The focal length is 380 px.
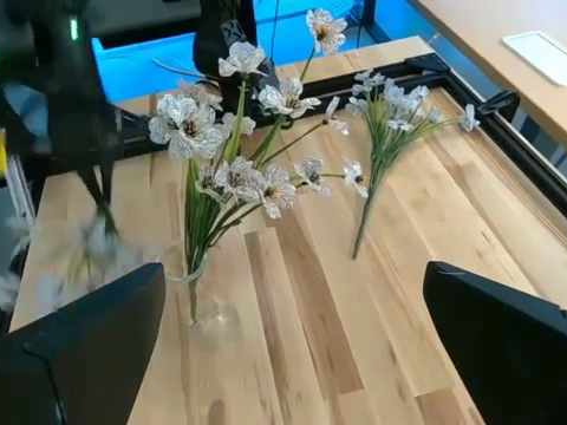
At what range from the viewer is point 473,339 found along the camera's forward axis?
8.8 cm

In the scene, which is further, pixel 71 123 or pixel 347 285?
pixel 347 285

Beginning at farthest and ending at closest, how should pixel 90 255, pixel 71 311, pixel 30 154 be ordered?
pixel 30 154, pixel 90 255, pixel 71 311

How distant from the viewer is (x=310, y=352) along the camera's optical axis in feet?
1.380

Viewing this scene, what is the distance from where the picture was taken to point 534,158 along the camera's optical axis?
56.0 cm

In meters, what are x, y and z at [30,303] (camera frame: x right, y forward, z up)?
(-0.332, 0.483, -0.120)

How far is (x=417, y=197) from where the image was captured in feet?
1.795

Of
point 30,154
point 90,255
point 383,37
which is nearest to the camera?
point 90,255

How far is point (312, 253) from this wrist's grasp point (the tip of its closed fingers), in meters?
0.396

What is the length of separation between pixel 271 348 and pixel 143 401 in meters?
0.146

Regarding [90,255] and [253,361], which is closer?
[253,361]

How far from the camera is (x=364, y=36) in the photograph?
8.125ft

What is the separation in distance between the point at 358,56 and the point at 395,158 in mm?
301

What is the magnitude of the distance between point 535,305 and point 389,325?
37.5cm

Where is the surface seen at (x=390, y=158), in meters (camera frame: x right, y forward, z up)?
(0.162, 0.595, 0.082)

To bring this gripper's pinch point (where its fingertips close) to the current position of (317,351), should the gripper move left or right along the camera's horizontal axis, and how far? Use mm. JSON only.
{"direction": "right", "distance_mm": 31}

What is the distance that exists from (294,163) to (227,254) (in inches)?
7.51

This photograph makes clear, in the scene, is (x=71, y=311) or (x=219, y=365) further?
(x=219, y=365)

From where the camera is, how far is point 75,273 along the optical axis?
1.671ft

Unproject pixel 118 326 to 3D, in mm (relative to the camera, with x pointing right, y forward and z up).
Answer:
(-34, 78, -24)

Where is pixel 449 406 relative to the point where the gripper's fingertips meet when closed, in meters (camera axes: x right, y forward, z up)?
(0.156, 0.269, -0.170)

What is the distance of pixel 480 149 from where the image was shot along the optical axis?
598mm

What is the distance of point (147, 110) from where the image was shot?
73.5 cm

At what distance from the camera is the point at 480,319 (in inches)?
3.38

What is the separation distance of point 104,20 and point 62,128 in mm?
667

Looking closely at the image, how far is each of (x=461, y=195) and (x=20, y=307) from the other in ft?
2.004

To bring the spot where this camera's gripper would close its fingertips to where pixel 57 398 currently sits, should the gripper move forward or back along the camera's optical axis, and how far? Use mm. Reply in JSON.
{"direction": "back", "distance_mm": 51}
